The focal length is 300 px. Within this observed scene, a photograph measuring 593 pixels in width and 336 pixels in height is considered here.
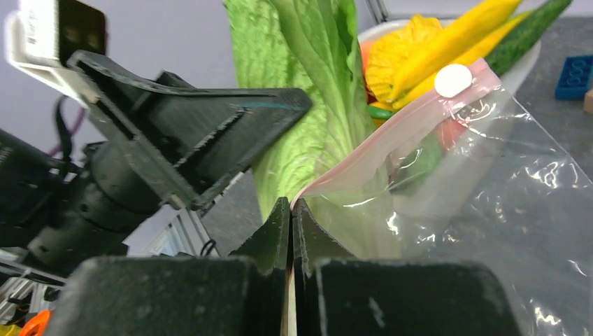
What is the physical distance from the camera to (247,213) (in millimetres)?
633

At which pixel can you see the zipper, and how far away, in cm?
(391, 129), 17.2 cm

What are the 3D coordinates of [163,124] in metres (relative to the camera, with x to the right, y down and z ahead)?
(-0.072, -0.024, 0.166)

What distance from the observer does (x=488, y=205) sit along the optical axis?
13.37 inches

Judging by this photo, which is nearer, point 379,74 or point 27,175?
point 27,175

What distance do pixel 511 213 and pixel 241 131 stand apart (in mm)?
326

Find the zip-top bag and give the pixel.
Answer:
[503,211]

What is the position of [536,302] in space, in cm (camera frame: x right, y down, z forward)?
(24.5, 13.5, 30.4)

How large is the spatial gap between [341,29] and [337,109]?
50 millimetres

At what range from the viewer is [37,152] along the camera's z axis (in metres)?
0.19

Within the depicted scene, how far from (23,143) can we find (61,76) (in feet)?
0.18

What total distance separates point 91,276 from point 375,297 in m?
0.03

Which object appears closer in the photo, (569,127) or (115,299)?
(115,299)

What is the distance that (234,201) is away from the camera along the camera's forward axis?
68.0 cm

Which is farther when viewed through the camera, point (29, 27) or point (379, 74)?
point (379, 74)

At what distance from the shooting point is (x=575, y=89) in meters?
0.39

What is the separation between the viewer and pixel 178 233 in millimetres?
722

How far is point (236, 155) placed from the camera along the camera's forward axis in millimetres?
167

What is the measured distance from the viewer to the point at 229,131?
0.17 m
